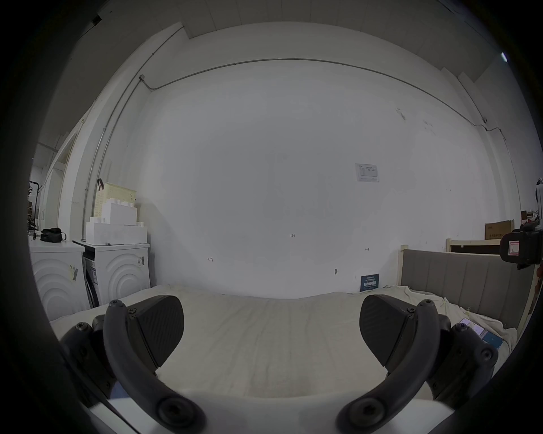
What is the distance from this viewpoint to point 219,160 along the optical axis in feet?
4.232

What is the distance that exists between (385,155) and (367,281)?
1144 mm

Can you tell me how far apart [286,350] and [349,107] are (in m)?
1.961

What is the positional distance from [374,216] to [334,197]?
386 millimetres

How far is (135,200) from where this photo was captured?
1.336 m

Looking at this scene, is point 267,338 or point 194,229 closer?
point 267,338

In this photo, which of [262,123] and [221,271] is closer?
[221,271]

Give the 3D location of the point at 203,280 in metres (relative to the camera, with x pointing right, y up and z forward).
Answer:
(-0.567, -0.520, 1.187)

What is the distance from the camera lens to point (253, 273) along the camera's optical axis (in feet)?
3.822

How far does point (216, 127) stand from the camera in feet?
4.387

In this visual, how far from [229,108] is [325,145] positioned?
1.031 metres

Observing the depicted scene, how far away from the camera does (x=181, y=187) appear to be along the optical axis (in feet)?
4.245

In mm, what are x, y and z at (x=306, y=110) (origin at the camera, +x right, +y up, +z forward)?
(328, 1023, 1283)

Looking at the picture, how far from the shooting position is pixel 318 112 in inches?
50.08

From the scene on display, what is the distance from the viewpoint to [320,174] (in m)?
1.211

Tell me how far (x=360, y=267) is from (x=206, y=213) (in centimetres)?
131.9

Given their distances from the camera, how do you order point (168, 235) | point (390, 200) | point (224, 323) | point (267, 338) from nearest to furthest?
point (267, 338)
point (224, 323)
point (390, 200)
point (168, 235)

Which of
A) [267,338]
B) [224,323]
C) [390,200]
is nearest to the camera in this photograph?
[267,338]

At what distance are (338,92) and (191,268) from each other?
2.277 meters

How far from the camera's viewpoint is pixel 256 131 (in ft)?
4.245

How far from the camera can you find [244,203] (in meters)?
1.231

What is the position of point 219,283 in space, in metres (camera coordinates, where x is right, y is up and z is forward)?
(-0.423, -0.528, 1.175)

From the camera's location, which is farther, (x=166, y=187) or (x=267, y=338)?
(x=166, y=187)
